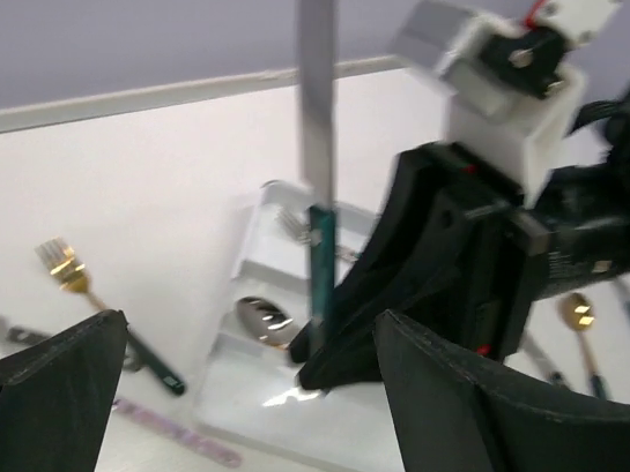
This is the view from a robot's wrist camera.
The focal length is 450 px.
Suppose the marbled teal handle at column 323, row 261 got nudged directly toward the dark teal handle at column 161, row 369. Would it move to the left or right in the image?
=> Left
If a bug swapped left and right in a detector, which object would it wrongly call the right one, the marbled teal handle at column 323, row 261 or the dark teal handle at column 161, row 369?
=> The dark teal handle
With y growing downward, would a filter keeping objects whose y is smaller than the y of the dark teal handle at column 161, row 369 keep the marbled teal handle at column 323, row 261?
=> Yes
